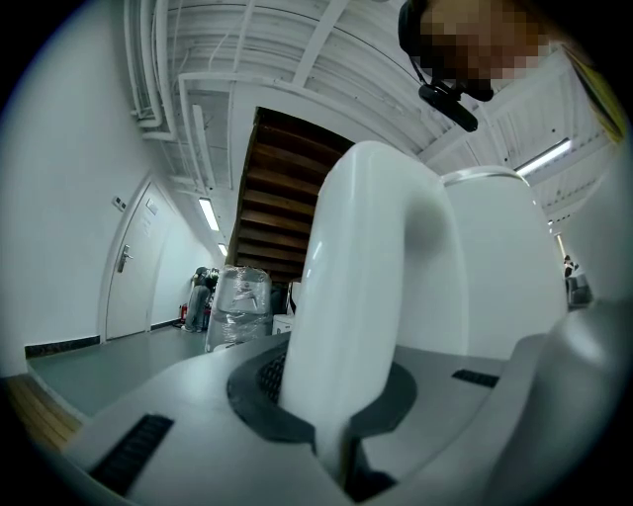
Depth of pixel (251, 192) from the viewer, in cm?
170 centimeters
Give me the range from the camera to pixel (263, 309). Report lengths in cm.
133 centimeters
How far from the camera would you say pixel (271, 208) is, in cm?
190 centimeters
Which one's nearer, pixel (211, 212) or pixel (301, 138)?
pixel (301, 138)
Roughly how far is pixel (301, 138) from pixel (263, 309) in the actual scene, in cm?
181 centimeters
